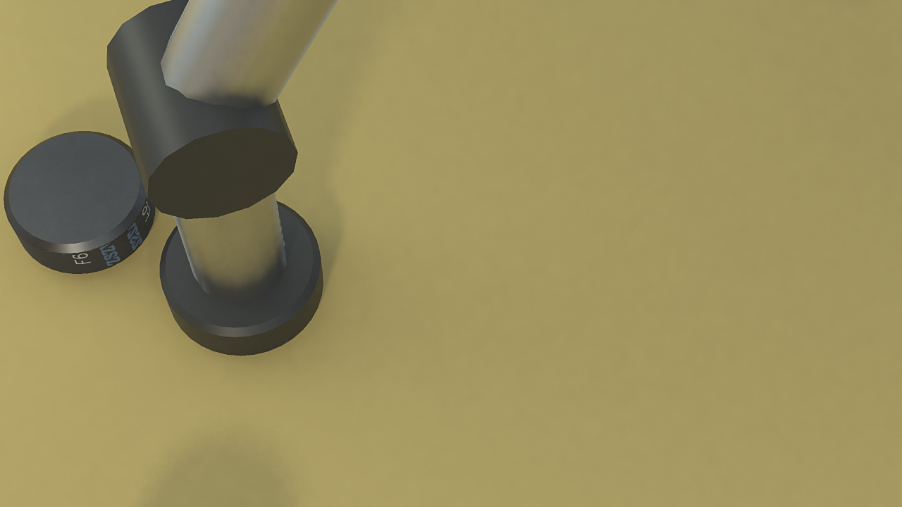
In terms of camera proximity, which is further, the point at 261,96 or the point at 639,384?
the point at 639,384

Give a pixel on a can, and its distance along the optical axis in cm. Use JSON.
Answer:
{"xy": [78, 202], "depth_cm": 75.5}

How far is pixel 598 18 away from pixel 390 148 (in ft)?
0.580

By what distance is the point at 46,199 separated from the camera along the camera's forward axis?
755mm

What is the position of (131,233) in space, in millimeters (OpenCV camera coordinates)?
(-190, -12, 759)

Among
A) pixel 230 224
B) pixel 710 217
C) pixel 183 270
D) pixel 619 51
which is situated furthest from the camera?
pixel 619 51

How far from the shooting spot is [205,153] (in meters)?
0.565

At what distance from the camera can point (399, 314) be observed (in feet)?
2.512

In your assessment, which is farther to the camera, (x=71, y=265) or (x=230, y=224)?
(x=71, y=265)

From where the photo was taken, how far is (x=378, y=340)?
757mm

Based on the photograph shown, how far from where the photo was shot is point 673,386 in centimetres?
74.9

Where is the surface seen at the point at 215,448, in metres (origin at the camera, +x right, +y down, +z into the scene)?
(-0.133, 0.111, 0.724)

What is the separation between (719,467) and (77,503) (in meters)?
0.361

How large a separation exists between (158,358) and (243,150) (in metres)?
0.219

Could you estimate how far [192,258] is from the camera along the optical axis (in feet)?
2.287

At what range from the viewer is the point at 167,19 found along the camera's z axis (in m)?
0.582

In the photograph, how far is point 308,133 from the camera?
823 millimetres

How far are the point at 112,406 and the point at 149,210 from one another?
0.121m
